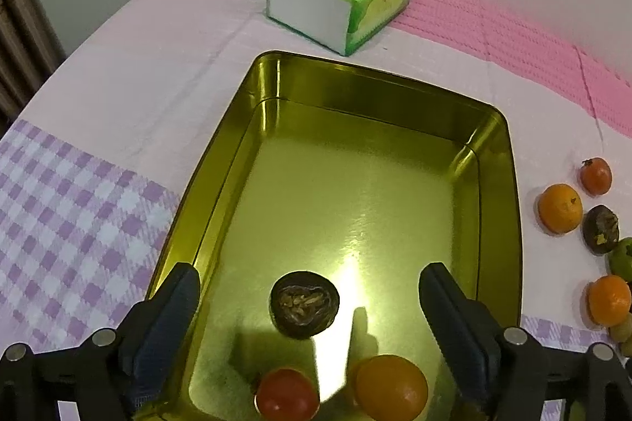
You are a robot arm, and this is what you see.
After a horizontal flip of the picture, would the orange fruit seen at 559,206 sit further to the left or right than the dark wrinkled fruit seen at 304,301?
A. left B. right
A
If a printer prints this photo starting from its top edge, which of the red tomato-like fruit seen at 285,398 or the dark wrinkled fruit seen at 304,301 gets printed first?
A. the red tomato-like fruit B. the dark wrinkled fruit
B
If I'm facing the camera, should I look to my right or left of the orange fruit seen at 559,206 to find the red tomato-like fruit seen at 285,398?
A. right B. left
A
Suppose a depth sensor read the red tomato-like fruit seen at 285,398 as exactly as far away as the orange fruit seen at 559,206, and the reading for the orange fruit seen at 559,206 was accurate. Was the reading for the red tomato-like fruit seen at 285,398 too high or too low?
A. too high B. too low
A
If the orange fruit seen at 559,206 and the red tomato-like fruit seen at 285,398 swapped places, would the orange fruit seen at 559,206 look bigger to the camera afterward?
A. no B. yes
B
